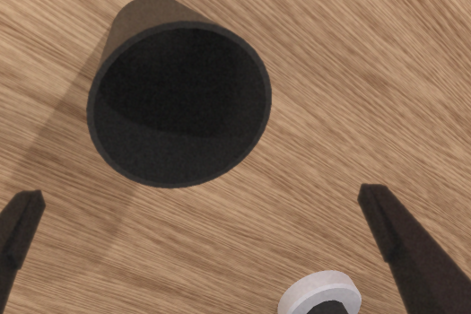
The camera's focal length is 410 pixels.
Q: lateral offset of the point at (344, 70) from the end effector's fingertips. 12 centimeters right
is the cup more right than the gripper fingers No
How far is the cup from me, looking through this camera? 27 centimeters
